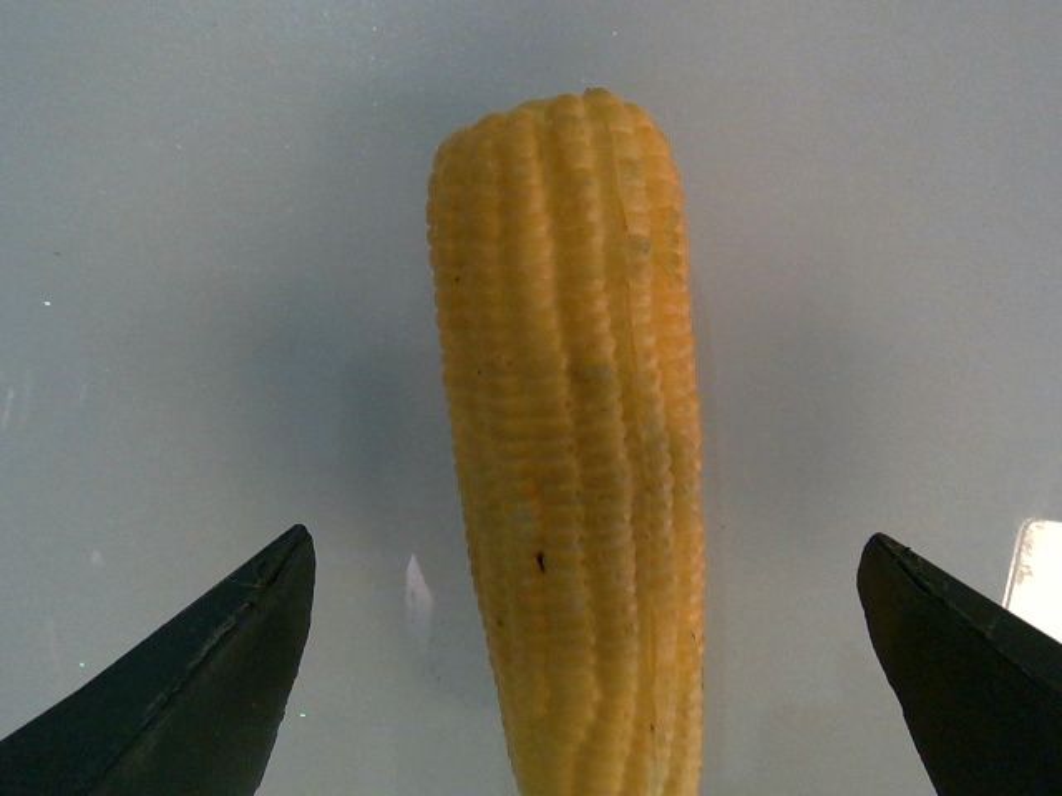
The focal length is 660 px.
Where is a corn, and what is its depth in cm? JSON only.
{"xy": [558, 223], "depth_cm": 10.9}
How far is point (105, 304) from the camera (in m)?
0.162
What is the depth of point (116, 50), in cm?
15.6
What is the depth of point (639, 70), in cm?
15.2
